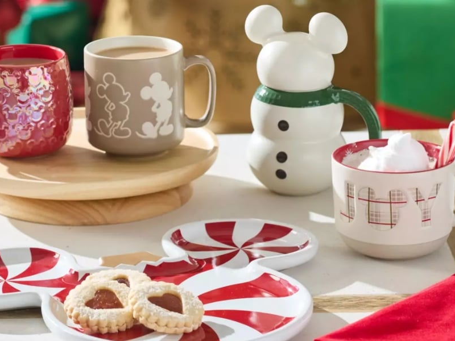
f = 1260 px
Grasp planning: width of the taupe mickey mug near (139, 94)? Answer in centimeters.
12.4 cm

